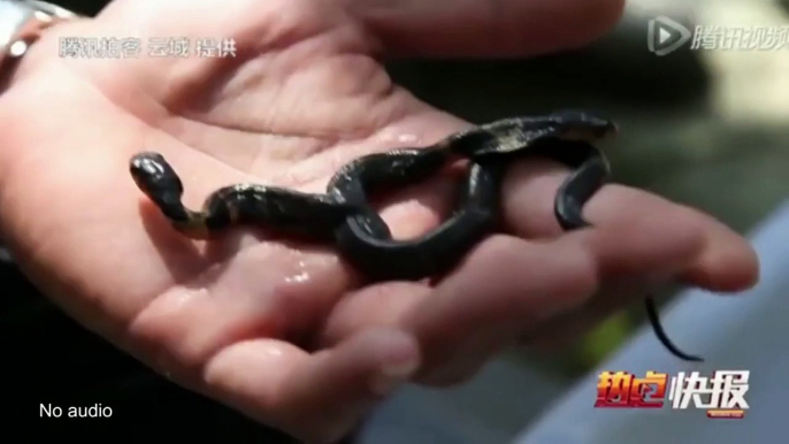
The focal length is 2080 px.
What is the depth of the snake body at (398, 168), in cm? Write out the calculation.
Edges: (129, 172), (614, 125)
Physical span ≈ 15.0 cm
Span in the image = sqrt((614 - 129)^2 + (172 - 125)^2) = 487 px
Distance from the camera = focal length * physical span / span in the image = 2080 * 15.0 / 487 = 64.1 cm
